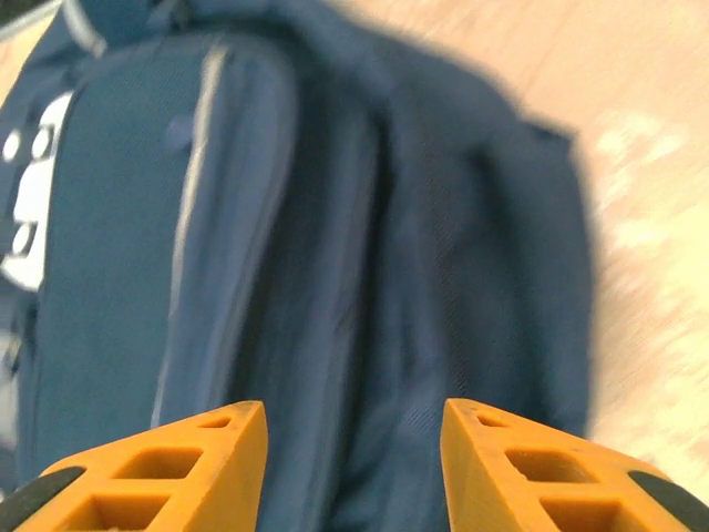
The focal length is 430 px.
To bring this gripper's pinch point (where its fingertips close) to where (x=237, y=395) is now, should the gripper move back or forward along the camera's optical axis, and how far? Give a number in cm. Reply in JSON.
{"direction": "forward", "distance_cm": 6.0}

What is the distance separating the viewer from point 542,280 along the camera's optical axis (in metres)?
0.17

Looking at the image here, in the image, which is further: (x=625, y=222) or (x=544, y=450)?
(x=625, y=222)

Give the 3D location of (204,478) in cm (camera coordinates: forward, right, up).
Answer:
(6.2, -2.2, -3.1)

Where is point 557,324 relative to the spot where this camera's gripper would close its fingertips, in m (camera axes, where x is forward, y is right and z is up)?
(0.078, 0.079, 0.012)

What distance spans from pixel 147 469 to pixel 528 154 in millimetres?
175

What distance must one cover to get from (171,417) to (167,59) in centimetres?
16.2

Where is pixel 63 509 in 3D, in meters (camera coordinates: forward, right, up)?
(0.055, -0.038, -0.031)

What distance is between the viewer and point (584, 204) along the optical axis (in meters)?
0.18

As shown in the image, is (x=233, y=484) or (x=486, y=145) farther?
(x=486, y=145)

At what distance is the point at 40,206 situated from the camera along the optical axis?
257 millimetres

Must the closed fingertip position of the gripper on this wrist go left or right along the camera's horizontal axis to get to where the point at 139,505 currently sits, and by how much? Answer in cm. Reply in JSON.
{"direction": "left", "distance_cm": 3.1}

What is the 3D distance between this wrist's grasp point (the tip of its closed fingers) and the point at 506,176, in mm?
131

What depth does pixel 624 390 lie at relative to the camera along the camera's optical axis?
0.17 meters

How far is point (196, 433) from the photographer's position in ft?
0.24

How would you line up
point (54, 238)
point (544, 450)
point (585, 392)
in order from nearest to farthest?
1. point (544, 450)
2. point (585, 392)
3. point (54, 238)

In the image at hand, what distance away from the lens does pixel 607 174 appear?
17.7 centimetres

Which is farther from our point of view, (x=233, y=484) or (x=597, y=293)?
(x=597, y=293)

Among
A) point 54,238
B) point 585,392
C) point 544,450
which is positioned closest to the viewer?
point 544,450

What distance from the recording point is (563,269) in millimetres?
174

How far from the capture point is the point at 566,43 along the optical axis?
0.19m

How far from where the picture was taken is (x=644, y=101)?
0.17m

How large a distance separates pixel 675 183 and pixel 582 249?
4.2 cm

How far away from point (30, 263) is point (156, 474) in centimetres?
24.6

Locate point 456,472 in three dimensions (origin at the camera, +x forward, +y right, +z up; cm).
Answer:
(8.2, 1.9, -4.0)

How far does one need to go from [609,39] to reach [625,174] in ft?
0.19

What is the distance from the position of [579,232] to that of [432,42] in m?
0.12
